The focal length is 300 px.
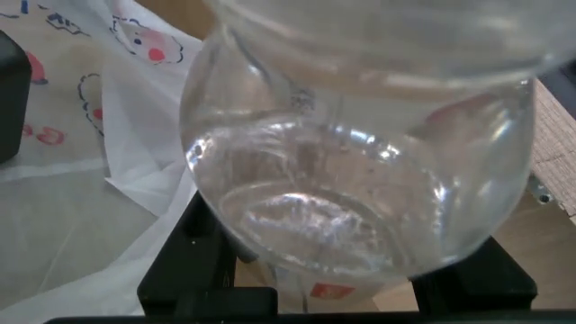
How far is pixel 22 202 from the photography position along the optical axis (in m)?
0.178
